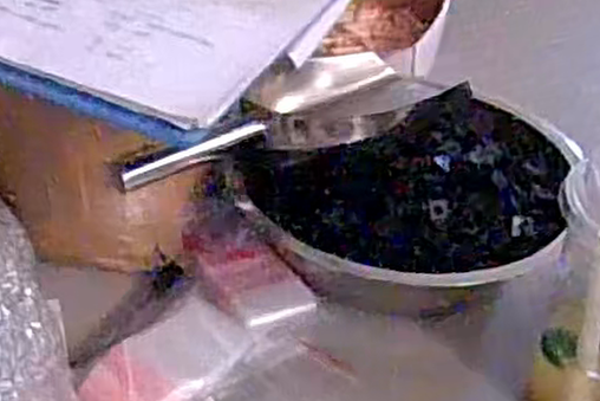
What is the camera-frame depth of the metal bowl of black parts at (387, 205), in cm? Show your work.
Edges: (268, 242), (582, 154)
Real size across the view ≈ 22.7 cm
Apparent size = √((582 - 268)² + (242 - 154)²) = 326 px
Focal length ≈ 850 px
Distance = focal length × real size / apparent size = 850 × 22.7 / 326 = 59.2 cm
